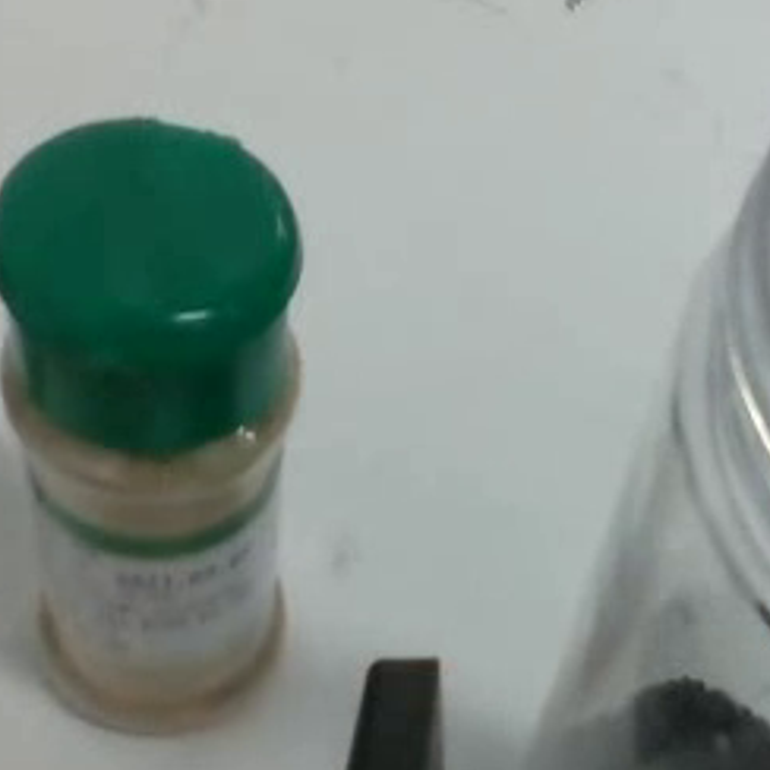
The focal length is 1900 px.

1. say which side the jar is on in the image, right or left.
left
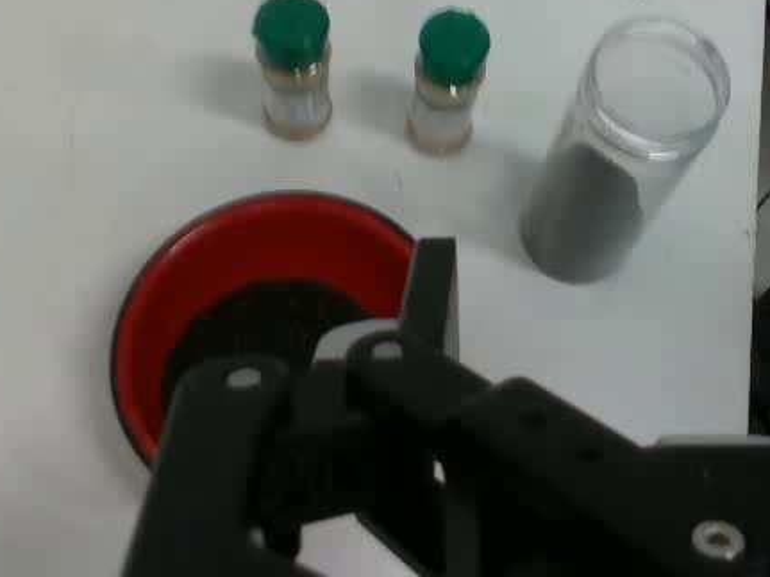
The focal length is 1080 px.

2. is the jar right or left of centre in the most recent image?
right
